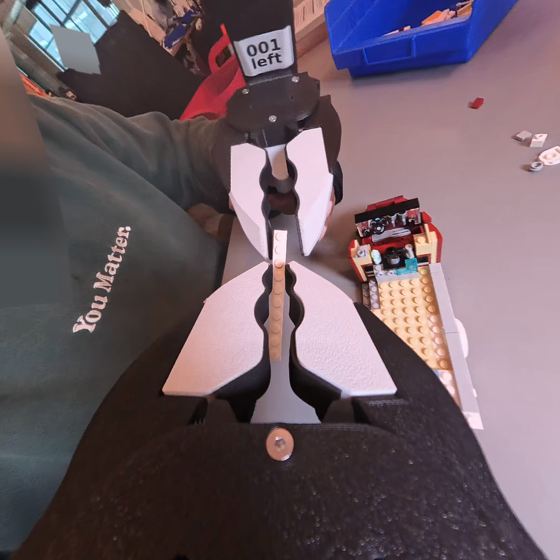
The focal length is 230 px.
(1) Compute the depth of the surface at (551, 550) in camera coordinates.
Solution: 0.121 m
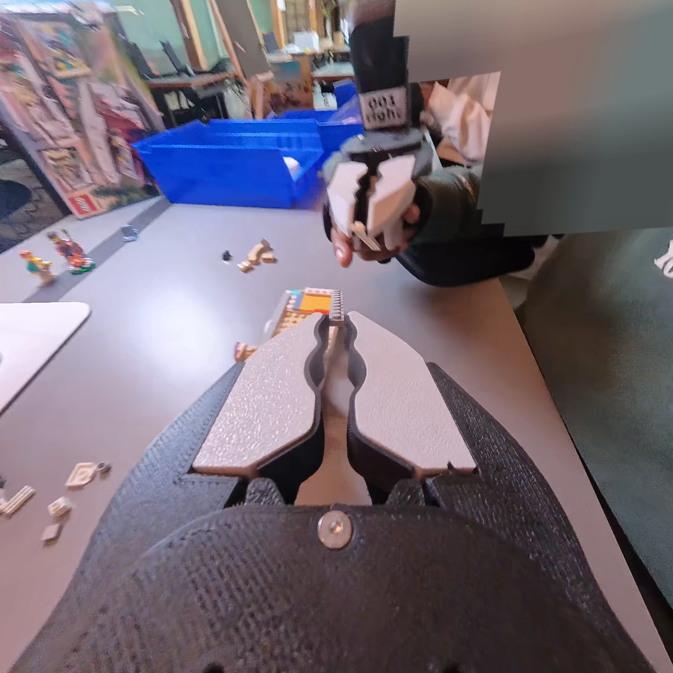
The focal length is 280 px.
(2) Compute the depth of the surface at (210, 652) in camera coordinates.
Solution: 0.038 m
